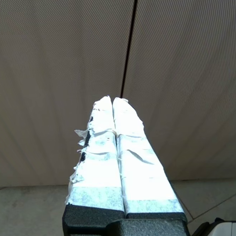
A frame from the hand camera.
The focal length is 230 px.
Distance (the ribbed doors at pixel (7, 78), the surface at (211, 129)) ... 357 millimeters
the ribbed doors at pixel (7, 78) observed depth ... 272 millimeters
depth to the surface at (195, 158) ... 563 millimeters
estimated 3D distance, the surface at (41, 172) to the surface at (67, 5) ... 448 millimeters
